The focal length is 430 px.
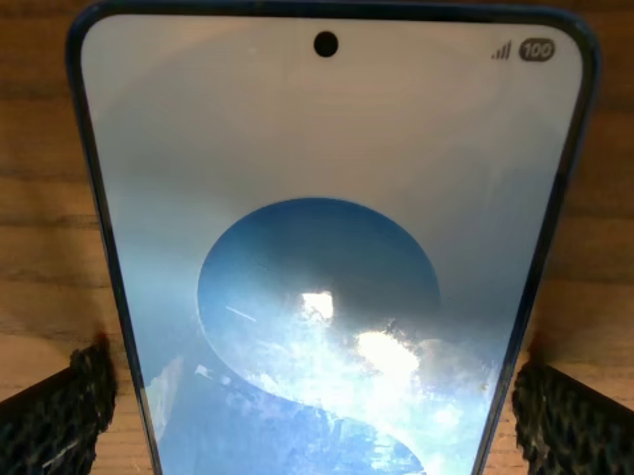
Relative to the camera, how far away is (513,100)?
0.067m

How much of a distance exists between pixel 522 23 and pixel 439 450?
8.9 centimetres

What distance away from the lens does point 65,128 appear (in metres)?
0.073

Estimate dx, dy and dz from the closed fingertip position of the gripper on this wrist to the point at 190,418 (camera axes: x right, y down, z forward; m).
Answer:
(-0.027, 0.008, 0.002)

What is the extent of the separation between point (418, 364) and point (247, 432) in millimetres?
42

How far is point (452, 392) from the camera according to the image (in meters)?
0.092

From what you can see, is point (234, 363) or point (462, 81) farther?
point (234, 363)

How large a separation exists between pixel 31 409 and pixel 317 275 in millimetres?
55

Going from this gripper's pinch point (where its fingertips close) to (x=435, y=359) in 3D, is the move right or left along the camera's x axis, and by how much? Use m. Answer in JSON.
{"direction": "right", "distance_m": 0.026}

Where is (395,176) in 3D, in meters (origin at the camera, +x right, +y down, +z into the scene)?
(0.013, -0.010, 0.072)

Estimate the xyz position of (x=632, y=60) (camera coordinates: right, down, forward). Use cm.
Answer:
(4.8, -2.7, 6.6)

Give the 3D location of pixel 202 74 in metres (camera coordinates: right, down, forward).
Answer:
(-0.018, -0.025, 0.066)

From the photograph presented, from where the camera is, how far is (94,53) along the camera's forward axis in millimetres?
65

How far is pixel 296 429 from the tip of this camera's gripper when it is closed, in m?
0.010

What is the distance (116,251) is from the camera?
0.266ft

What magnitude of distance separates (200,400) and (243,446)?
0.017 m

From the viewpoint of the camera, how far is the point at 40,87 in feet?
0.229

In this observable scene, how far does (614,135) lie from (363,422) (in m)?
0.074

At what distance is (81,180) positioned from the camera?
7.7 cm

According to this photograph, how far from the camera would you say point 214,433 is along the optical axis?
0.325ft

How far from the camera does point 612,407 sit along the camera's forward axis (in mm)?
73

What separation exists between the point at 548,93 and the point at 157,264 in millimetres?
73

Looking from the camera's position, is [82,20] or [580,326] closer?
[82,20]

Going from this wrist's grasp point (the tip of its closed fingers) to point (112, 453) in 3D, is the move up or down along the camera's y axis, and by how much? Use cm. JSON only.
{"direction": "down", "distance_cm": 2.2}

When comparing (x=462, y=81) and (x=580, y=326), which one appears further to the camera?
(x=580, y=326)
